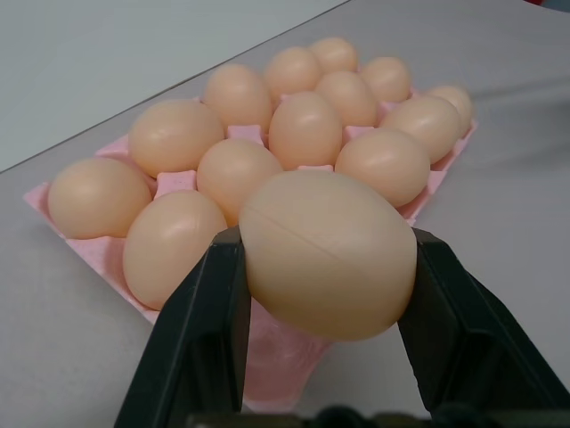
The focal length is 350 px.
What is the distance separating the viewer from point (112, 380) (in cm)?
12.7

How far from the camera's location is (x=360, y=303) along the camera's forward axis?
74 mm

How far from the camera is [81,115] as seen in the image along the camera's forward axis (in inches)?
9.03

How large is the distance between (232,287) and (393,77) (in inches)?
8.29

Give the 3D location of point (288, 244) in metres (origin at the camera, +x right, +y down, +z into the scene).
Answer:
(0.001, 0.006, 0.076)

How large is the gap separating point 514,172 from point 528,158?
0.090ft

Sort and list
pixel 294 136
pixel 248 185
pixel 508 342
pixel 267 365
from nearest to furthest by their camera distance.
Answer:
pixel 508 342, pixel 267 365, pixel 248 185, pixel 294 136

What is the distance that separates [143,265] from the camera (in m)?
0.114

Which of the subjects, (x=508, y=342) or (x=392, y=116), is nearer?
(x=508, y=342)

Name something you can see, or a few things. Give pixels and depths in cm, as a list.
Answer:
- tan-orange egg (328, 254): 7.4 cm

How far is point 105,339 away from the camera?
13.7 cm

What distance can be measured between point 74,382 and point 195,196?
80 millimetres

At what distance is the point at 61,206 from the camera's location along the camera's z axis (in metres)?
0.126

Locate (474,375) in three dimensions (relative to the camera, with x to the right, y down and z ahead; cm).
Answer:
(3.6, 3.0, 6.6)

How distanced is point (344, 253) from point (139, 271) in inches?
2.87

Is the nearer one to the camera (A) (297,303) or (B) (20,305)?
(A) (297,303)

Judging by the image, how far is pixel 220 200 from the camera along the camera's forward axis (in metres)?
0.137

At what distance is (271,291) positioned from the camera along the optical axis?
0.079 m
